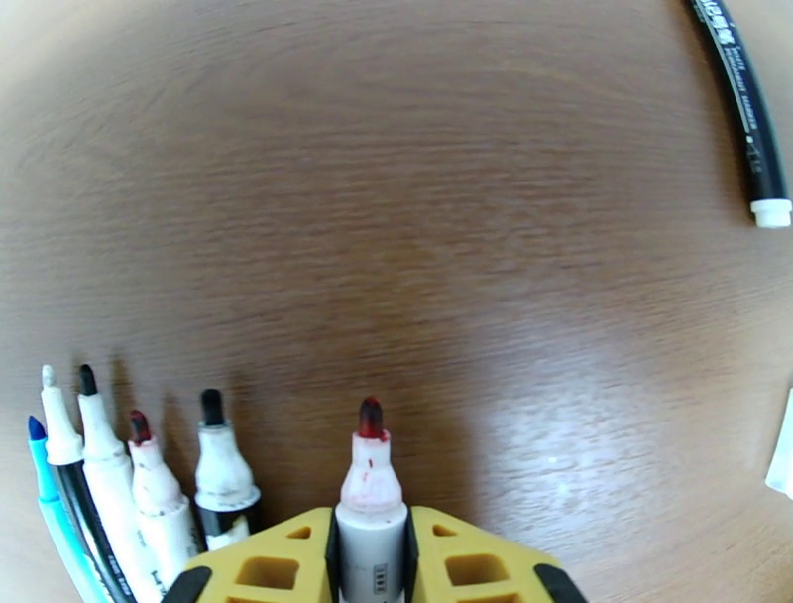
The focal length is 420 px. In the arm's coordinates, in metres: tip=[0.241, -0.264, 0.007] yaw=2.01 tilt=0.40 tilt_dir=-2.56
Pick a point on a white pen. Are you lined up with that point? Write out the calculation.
White pen: at (167, 522)
Going straight down, the gripper lands at: (386, 520)
Error right in the picture: about -0.052 m
Error up in the picture: about 0.000 m
Picture right, in the arm's axes = (cos(yaw), sin(yaw)) = (cos(2.01), sin(2.01)) = (-0.425, 0.905)
Picture up, in the arm's axes = (-sin(yaw), cos(yaw)) = (-0.905, -0.425)
Move = error right * picture right + error up * picture up = -0.052 * (-0.425, 0.905) + 0.000 * (-0.905, -0.425) = (0.022, -0.047) m
Goal = tip + move = (0.241, -0.264) + (0.022, -0.047) = (0.263, -0.311) m
Length of the move = sqrt(0.022^2 + (-0.047)^2) = 0.052 m
Lined up (within 0.02 m)? 0.052 >= 0.02, so no
